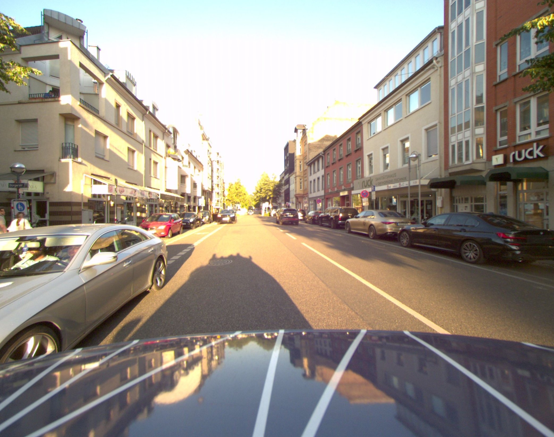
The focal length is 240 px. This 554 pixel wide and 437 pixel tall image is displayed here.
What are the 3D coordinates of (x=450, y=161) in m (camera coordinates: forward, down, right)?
(12.11, -2.92, 8.93)

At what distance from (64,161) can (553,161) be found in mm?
21272

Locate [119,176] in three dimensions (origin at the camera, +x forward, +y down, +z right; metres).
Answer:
(17.64, -3.04, -11.30)

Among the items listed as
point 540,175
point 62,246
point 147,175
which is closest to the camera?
point 62,246

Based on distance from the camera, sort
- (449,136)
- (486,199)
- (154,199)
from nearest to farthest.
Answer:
(486,199) → (449,136) → (154,199)

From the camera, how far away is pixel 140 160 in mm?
20872

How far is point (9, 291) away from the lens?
274cm

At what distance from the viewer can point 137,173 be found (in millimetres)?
20276

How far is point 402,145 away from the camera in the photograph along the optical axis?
55.3ft

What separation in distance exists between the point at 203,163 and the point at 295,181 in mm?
19274

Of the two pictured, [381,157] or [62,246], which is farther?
[381,157]

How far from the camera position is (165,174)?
27.1m

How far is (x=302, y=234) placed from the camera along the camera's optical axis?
15.1 meters

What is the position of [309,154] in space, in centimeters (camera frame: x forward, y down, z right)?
(4294, -1148, 600)

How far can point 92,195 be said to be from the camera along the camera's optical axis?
14.4 metres

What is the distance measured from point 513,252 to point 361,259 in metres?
3.57

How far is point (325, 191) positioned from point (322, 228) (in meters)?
14.9

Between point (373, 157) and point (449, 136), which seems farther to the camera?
point (373, 157)

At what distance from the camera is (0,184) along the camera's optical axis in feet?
39.1

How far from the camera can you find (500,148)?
10.0 meters

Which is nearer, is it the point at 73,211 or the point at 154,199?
the point at 73,211

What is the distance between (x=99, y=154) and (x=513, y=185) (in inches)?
865

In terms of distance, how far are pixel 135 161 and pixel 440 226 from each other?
21507mm
